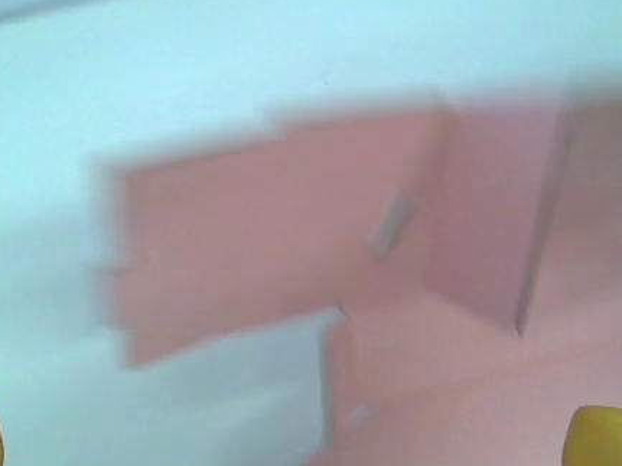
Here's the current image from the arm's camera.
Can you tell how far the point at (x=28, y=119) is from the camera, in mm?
373 millimetres
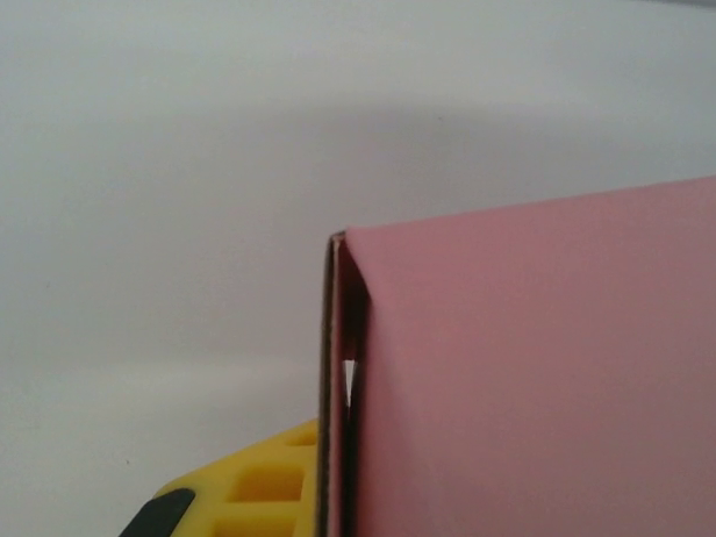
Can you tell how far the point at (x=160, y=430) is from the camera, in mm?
226 millimetres
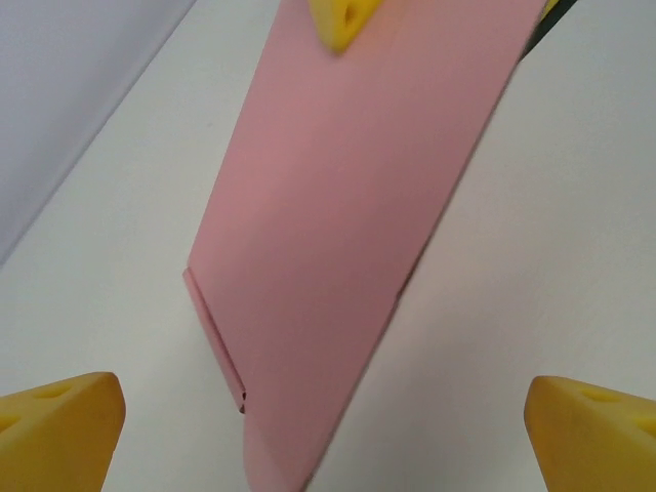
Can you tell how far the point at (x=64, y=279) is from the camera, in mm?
372 millimetres
